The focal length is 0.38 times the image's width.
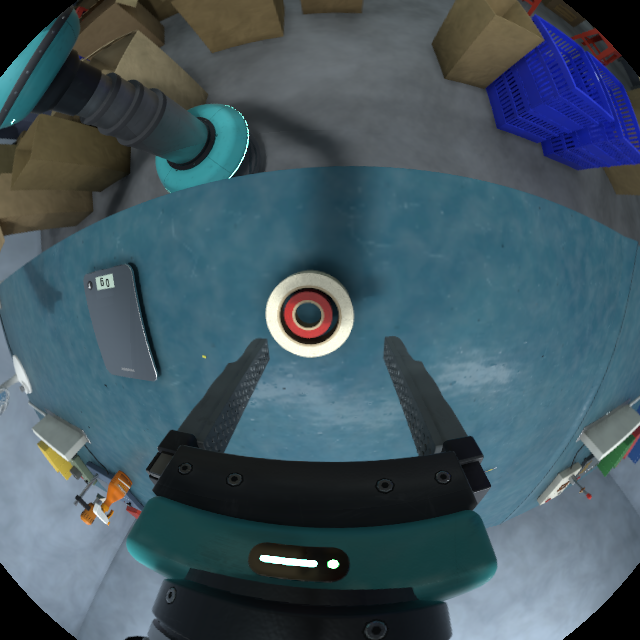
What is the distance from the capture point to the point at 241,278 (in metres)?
0.318

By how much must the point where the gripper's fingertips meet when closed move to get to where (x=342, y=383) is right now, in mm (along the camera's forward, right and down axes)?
(196, 31, 78)

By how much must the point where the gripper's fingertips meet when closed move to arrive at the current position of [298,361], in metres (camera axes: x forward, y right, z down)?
(0.187, -0.036, 0.042)

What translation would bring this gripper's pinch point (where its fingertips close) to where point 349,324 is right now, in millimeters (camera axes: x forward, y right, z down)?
(138, 33, -14)

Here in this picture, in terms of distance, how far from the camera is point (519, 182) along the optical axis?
0.828 metres

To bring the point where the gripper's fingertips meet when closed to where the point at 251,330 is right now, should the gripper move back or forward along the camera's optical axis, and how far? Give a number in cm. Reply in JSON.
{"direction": "forward", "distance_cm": 17.5}

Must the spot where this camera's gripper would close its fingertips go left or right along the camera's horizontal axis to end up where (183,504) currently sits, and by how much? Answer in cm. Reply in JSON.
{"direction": "left", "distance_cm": 3.7}

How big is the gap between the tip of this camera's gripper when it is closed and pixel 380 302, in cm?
17.6

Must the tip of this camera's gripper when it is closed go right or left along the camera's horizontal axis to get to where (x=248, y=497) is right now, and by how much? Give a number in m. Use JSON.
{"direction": "left", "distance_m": 0.021}

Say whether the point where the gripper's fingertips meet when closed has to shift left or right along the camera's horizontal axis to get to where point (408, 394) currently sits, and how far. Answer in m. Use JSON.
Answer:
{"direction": "right", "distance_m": 0.037}

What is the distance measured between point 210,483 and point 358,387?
1.099ft

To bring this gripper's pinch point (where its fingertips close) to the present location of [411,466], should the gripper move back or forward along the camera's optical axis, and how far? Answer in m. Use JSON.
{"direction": "back", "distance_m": 0.116}

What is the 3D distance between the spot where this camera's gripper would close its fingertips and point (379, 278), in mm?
177

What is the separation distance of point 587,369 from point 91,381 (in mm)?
1296

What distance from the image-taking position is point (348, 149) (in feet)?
2.870

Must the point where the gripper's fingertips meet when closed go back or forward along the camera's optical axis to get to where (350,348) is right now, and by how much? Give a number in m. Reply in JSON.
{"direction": "forward", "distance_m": 0.176}

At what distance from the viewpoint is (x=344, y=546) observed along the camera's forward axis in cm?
3.2

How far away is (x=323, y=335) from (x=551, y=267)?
0.420m

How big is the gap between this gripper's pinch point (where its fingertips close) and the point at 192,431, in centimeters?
10.7

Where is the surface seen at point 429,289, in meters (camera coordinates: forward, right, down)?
(0.309, 0.151, -0.042)
